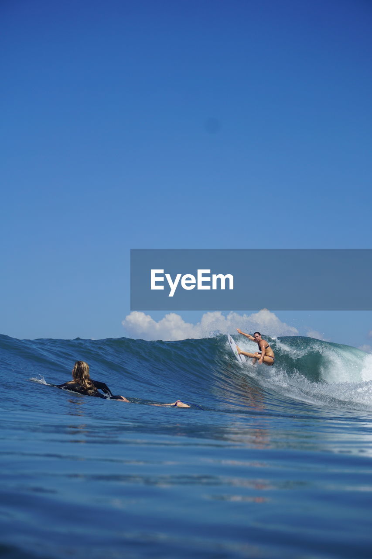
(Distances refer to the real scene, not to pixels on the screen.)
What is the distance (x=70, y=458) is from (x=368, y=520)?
7.45 feet

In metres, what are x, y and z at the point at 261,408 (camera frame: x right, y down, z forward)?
(1.77, 3.02, 11.98)

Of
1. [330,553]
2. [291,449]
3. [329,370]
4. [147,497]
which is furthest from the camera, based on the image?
[329,370]

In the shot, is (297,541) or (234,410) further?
(234,410)

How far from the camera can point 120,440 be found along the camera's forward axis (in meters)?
4.96

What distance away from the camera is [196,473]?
337 centimetres

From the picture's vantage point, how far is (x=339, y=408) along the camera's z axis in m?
13.8

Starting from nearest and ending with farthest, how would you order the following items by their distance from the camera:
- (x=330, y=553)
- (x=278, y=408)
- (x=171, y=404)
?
(x=330, y=553) < (x=171, y=404) < (x=278, y=408)

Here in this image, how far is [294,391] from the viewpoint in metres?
17.8

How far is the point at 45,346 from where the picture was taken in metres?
17.1

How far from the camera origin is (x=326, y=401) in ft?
51.0

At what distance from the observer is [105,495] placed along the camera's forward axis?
105 inches

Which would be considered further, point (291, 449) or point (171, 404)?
point (171, 404)

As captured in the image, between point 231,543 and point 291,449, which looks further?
point 291,449

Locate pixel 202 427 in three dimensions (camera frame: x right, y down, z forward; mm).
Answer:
(206, 1891, 6496)

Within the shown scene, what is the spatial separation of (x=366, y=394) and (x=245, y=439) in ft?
43.9

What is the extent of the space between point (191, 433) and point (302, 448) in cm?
152

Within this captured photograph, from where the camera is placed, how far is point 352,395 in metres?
17.3

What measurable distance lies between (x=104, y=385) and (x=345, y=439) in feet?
19.8

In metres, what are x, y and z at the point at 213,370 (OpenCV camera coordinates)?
(1.04, 3.53, 19.64)

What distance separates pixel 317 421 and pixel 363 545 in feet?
22.5

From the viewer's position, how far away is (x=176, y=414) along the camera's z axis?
8.25 m

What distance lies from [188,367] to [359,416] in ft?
31.7
